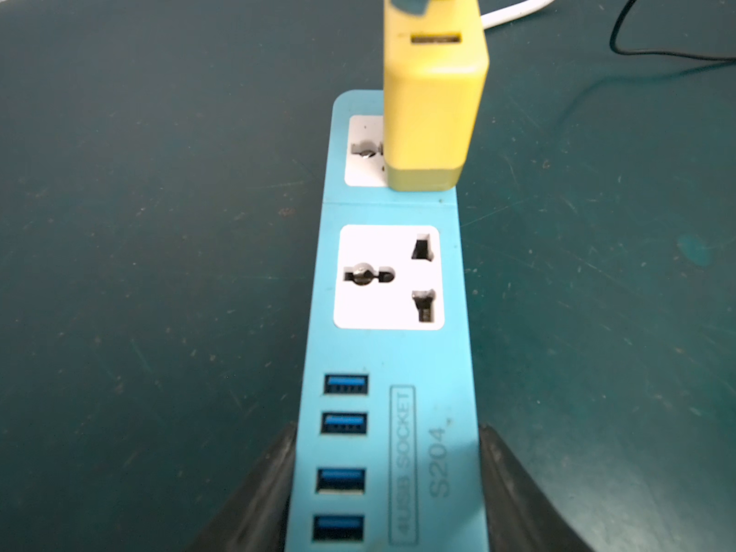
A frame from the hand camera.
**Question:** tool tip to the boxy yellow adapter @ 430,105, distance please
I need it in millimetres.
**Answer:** About 93 millimetres

